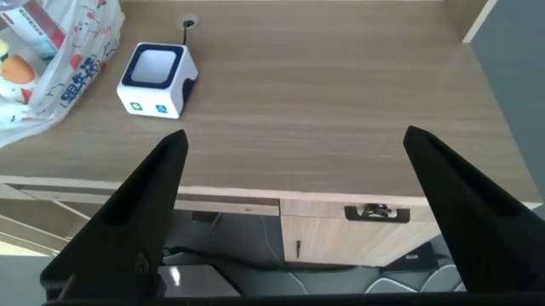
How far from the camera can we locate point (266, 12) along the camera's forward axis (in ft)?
2.105

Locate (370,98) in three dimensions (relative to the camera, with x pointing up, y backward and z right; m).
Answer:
(0.094, -0.485, 0.172)

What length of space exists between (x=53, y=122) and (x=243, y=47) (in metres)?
0.365

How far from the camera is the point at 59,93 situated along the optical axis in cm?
45.4

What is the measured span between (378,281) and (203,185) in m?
0.889

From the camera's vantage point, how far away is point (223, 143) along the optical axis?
445mm

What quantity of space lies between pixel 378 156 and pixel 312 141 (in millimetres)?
103

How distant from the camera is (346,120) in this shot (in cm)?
46.1

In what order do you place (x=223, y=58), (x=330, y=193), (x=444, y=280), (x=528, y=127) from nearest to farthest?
(x=330, y=193), (x=223, y=58), (x=444, y=280), (x=528, y=127)

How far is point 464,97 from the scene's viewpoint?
48.1 cm

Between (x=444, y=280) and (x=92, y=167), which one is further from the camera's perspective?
(x=444, y=280)

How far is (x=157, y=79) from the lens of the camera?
1.457 ft

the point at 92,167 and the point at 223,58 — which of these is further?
the point at 223,58

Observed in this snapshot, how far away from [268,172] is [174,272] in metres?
0.807

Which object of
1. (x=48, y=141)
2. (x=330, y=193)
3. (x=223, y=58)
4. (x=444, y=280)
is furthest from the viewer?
(x=444, y=280)

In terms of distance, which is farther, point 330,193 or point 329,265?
point 329,265

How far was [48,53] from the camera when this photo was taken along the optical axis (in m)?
0.468

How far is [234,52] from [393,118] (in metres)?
0.331

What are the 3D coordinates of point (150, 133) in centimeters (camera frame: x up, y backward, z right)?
(3.0, -46.1, -20.1)

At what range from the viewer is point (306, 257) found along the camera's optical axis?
866 millimetres

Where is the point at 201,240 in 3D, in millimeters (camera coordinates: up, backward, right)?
(-344, -1074, -271)

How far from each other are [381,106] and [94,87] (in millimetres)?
527

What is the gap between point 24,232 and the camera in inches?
34.51
